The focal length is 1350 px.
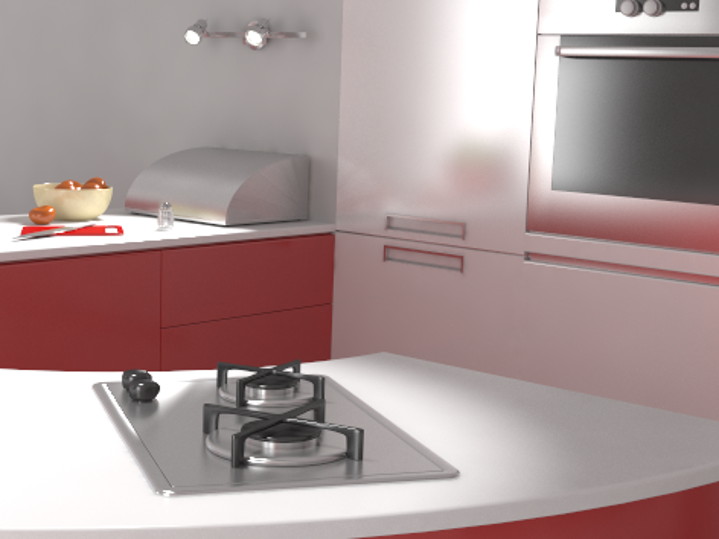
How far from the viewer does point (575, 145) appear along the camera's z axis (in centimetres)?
308

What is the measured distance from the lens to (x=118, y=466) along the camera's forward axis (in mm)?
1304

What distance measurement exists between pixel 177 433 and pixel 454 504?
0.34m

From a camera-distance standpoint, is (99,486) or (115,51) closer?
(99,486)

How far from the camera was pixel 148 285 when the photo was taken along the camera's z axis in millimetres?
3116

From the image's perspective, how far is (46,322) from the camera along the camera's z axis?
9.55ft

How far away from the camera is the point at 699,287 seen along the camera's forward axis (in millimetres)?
2899

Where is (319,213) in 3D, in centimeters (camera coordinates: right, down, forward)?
(-11, -15, 361)

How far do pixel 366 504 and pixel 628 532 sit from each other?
0.28m

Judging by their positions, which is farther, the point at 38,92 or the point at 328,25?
the point at 38,92

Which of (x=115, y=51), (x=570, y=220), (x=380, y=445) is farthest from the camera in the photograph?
(x=115, y=51)

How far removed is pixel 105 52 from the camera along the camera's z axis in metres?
4.15

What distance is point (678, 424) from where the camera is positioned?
1.56m

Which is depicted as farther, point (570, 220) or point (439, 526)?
point (570, 220)

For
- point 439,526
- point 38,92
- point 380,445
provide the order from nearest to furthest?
1. point 439,526
2. point 380,445
3. point 38,92

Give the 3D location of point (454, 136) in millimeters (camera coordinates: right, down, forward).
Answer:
(230, -323, 3296)

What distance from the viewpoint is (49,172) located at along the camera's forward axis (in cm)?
439

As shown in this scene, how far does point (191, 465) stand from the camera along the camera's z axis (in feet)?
4.27

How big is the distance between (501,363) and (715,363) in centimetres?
55

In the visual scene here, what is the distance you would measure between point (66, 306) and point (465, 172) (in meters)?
1.01

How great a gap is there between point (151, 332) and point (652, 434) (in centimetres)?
182

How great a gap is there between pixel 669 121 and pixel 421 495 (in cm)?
185

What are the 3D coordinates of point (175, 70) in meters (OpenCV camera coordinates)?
(-0.54, -0.58, 3.94)
